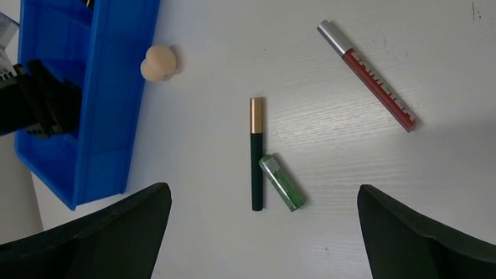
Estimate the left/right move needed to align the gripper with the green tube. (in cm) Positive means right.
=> +0.8
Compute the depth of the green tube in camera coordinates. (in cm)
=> 35.7
